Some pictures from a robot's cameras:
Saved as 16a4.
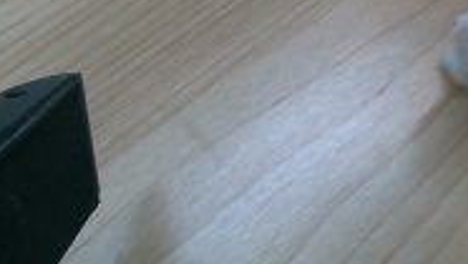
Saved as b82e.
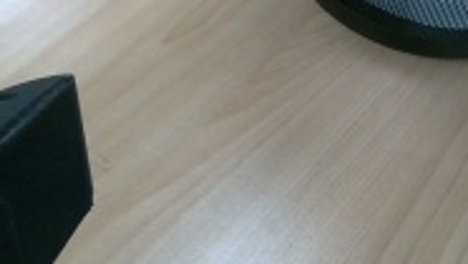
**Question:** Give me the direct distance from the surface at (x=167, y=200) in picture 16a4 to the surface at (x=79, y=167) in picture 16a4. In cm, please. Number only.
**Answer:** 3.9

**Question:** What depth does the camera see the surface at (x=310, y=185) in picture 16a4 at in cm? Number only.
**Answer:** 12.2

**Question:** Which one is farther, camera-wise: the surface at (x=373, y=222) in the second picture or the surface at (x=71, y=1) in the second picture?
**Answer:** surface at (x=71, y=1) in the second picture

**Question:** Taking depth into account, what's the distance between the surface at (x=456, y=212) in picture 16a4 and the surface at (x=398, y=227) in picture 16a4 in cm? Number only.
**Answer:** 1.4

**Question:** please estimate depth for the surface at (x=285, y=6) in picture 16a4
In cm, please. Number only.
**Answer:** 14.0

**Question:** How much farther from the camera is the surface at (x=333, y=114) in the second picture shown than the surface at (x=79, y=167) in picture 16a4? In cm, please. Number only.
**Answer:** 19.1

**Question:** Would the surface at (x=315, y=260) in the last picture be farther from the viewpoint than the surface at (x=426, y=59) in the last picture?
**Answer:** no

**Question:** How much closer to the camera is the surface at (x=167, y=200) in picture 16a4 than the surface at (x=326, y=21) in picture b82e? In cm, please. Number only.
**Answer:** 18.7

